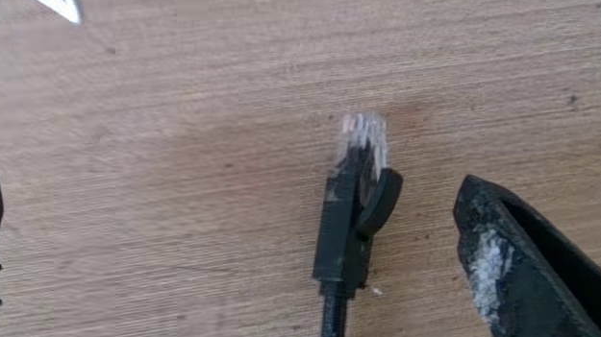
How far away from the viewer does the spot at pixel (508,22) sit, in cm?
Depth: 18.4 centimeters.
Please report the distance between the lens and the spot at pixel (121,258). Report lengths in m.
Maybe 0.145 meters.
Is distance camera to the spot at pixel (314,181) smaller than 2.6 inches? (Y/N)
N
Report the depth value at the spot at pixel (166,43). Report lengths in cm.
It's about 16.2 centimeters away.
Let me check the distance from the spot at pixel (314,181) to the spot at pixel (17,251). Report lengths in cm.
7.6 centimeters
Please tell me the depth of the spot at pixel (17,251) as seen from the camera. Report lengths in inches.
Approximately 5.5 inches.
